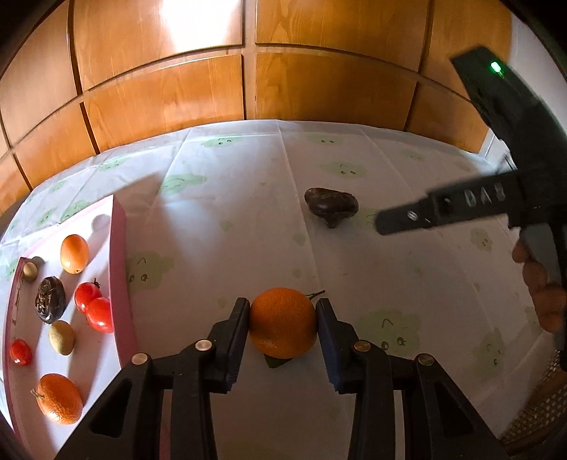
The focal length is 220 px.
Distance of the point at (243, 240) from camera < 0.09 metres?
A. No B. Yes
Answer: A.
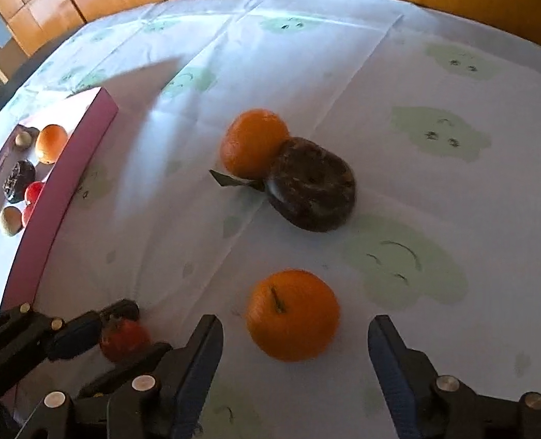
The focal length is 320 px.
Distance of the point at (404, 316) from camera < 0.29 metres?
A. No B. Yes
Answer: B.
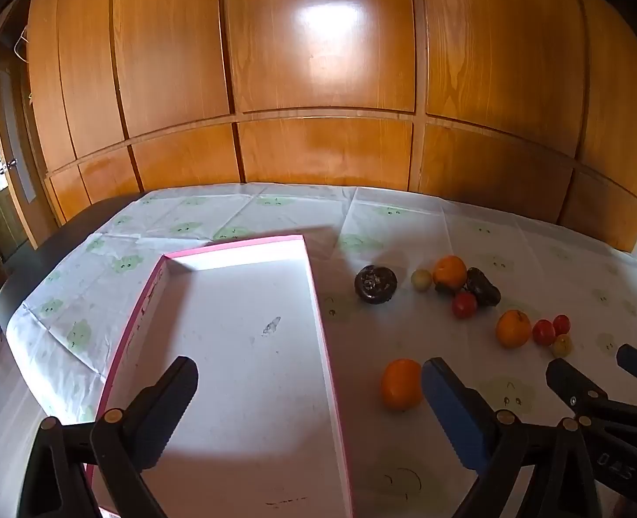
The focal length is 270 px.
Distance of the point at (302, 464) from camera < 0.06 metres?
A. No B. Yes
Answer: A.
